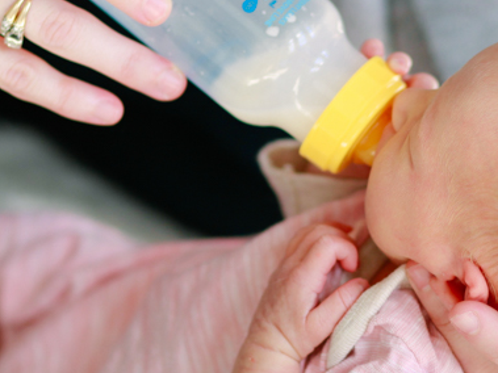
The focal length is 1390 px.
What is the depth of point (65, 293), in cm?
58.4
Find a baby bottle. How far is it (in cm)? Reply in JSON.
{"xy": [252, 30], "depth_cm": 47.2}
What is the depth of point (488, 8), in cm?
57.7
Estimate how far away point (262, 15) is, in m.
0.47
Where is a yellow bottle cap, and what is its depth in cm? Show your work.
Pixel: (354, 118)
Edges: (319, 167), (388, 65)
Size in the image = √((388 − 319)² + (167 − 65)²) = 123 px
Physical size ≈ 4.1 cm
Depth = focal length × physical size ÷ size in the image = 1390 × 4.1 ÷ 123 = 46.3 cm
